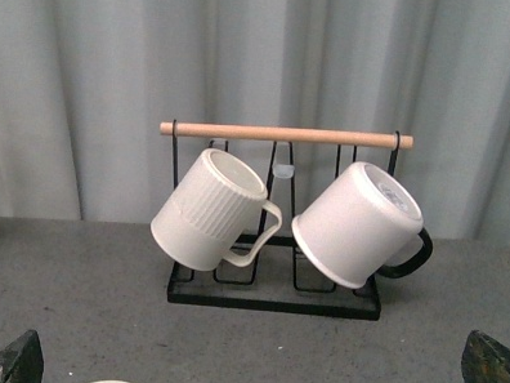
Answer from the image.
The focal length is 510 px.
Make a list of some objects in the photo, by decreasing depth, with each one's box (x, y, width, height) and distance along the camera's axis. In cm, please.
1. black metal dish rack: [167, 123, 234, 197]; 58.4 cm
2. white mug: [151, 148, 131, 123]; 48.0 cm
3. white mug: [291, 161, 142, 128]; 44.7 cm

